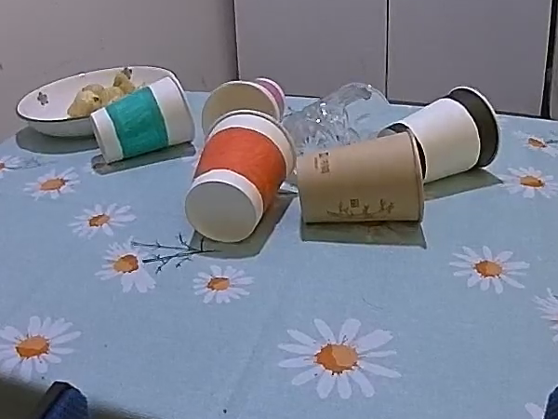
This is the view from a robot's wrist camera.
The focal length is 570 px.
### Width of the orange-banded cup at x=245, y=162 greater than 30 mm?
Yes.

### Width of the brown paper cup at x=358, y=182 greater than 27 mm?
Yes.

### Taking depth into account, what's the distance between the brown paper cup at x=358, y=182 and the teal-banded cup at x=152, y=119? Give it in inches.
About 9.4 in.

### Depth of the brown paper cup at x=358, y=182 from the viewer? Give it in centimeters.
About 40.0 cm.

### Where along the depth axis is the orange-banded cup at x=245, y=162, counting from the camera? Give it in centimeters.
About 40.8 cm.

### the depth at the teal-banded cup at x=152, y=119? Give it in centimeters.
About 52.9 cm.

